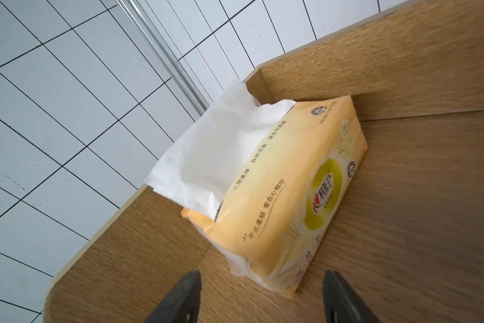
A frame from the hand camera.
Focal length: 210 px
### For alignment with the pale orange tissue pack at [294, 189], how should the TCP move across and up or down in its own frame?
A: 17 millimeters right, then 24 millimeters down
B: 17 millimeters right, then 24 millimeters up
B: 17 millimeters right, then 24 millimeters up

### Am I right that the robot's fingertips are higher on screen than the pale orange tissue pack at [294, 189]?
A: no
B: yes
A: no

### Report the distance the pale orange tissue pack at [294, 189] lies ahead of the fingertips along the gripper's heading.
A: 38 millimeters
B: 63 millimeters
A: 38 millimeters

